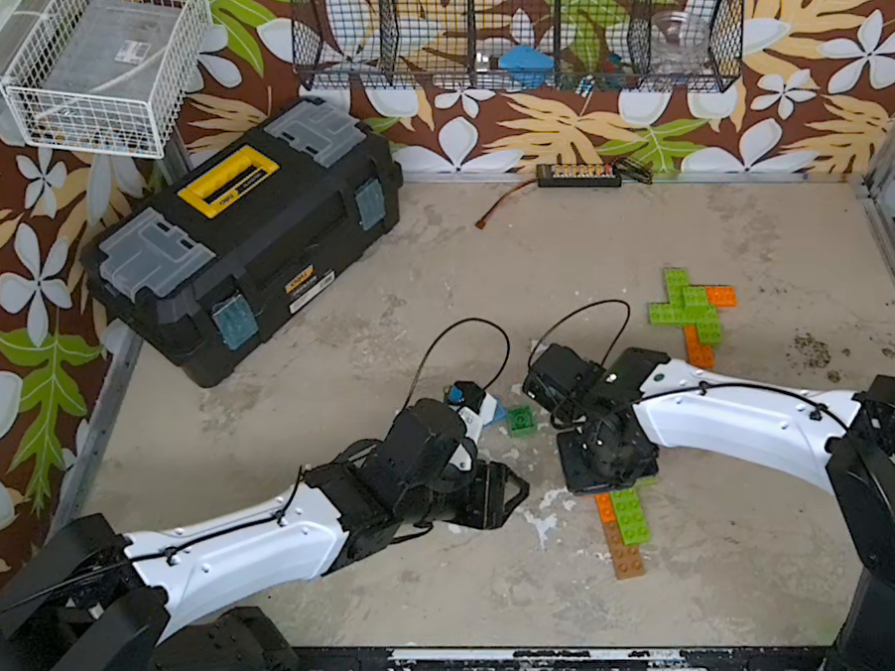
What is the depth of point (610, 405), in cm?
64.1
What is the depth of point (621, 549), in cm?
84.8
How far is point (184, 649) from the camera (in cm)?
55.9
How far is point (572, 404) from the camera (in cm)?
71.0
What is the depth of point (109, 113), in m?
0.784
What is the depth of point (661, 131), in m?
1.196
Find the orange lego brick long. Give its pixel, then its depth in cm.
(696, 352), 101.5 cm
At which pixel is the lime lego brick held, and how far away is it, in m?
(688, 305), 1.033 m
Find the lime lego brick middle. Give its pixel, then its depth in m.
(669, 314), 1.045 m
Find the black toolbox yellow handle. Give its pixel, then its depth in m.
(219, 257), 0.901 m
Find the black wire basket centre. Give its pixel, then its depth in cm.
(440, 10), 99.4 cm
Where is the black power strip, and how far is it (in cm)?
(549, 174), 122.8 cm
